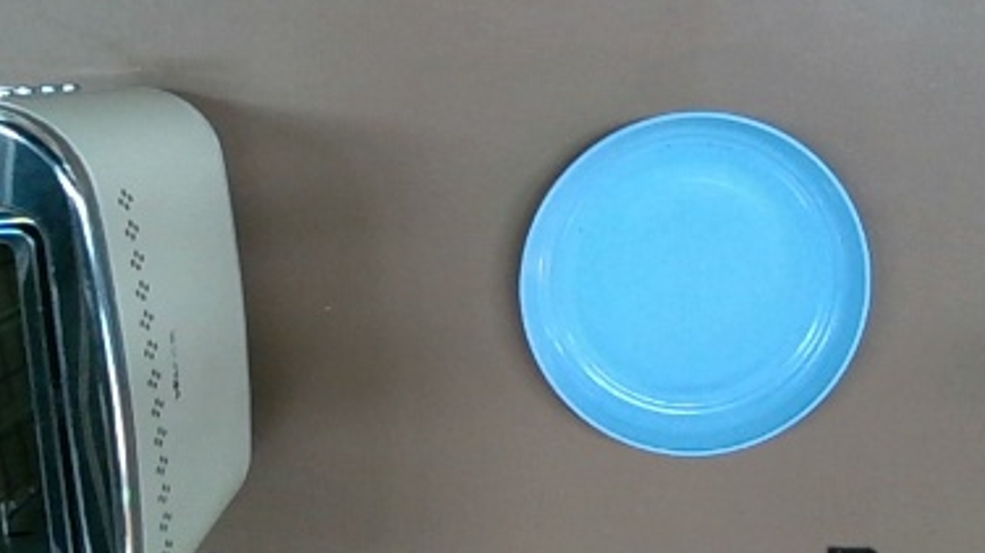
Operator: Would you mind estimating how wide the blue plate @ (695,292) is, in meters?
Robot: approximately 0.198m
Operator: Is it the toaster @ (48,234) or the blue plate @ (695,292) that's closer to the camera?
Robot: the toaster
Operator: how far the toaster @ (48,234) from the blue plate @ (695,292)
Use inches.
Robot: approximately 13.2in
